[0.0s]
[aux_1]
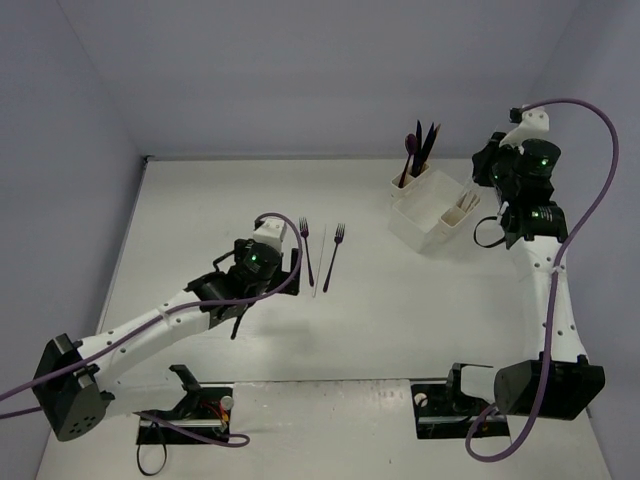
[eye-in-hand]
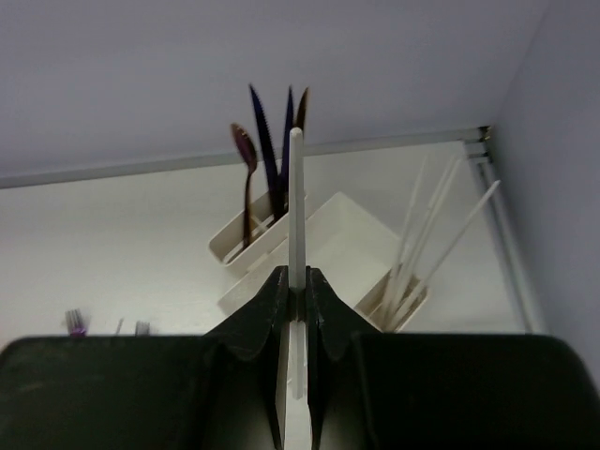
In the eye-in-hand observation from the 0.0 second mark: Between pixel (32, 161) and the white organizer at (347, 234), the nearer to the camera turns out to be the white organizer at (347, 234).
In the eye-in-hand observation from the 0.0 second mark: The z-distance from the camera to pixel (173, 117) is 578 millimetres.
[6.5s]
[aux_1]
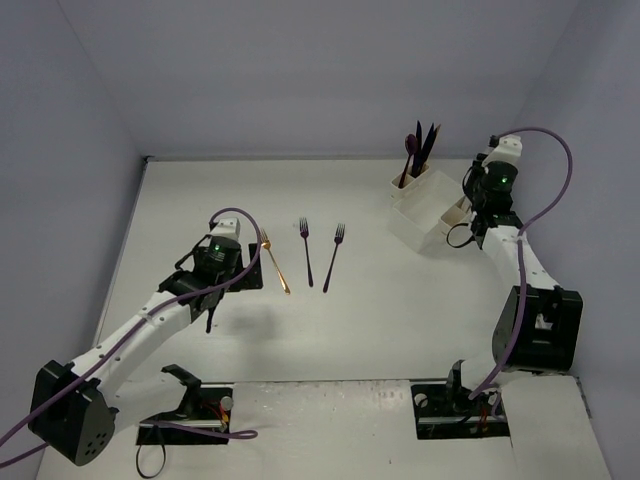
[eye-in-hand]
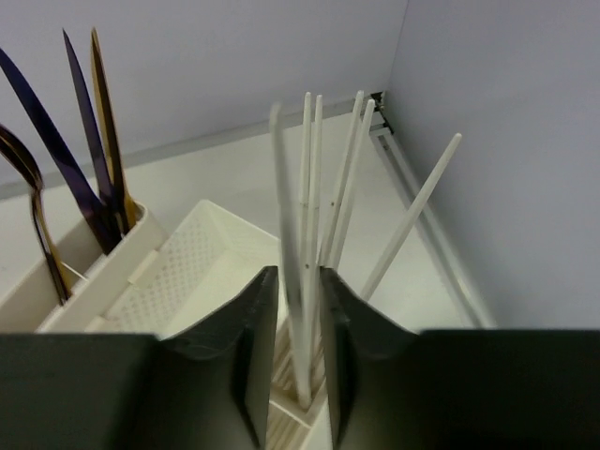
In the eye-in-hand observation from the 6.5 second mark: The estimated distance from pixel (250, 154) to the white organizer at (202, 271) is 163 millimetres.
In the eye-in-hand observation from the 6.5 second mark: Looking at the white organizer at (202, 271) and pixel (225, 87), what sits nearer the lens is the white organizer at (202, 271).
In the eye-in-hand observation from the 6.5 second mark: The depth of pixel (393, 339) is 76 millimetres.
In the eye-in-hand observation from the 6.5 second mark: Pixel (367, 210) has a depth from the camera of 412 millimetres.
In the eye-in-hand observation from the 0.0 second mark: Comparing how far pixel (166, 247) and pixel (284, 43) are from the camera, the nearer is pixel (284, 43).
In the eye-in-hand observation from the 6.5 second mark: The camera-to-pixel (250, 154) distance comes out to 451 millimetres.
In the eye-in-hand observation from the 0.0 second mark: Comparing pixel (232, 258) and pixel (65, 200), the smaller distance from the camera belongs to pixel (232, 258).
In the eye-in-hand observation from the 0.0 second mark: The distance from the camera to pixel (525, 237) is 515 millimetres.
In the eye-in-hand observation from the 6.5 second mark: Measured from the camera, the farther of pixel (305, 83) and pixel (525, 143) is pixel (305, 83).
